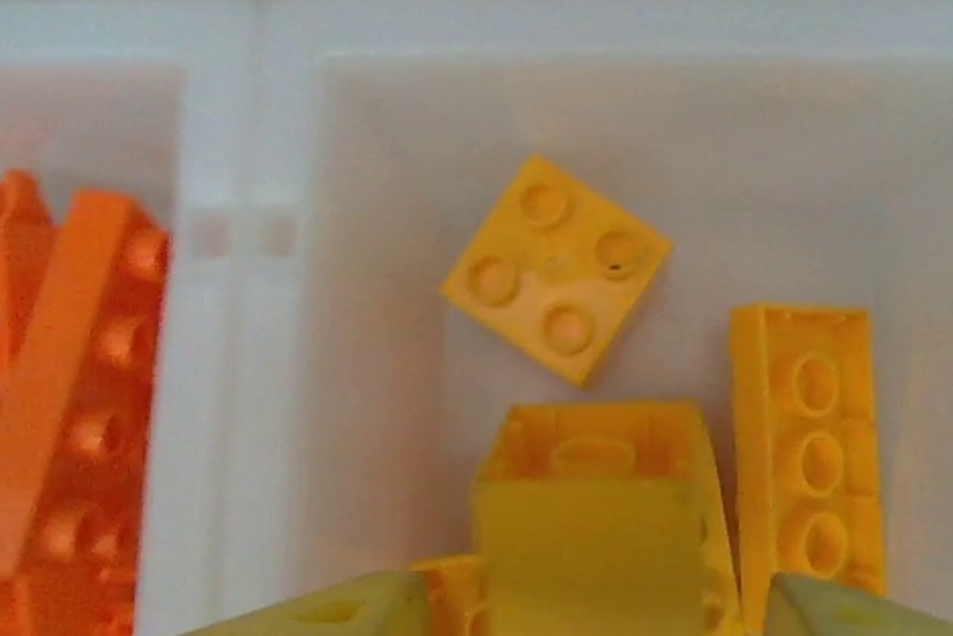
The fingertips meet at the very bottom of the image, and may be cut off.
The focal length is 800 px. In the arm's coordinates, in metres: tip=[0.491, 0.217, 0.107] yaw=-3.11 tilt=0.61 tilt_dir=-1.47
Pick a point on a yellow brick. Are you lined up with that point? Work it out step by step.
Yellow brick: pixel (599, 551)
Going straight down, the gripper lands at: (605, 570)
Error right in the image ≈ -0.001 m
Error up in the image ≈ 0.002 m
Image right, in the arm's axes = (cos(yaw), sin(yaw)) = (cos(-3.11), sin(-3.11)) = (-1.000, -0.032)
Image up, in the arm's axes = (-sin(yaw), cos(yaw)) = (0.032, -1.000)
Move = error right * image right + error up * image up = -0.001 * (-1.000, -0.032) + 0.002 * (0.032, -1.000) = (0.001, -0.002) m
New position = tip + move = (0.491, 0.217) + (0.001, -0.002) = (0.492, 0.215) m
Length of the move = sqrt(0.001^2 + (-0.002)^2) = 0.002 m
Lined up (within 0.02 m)? 0.002 < 0.02, so yes
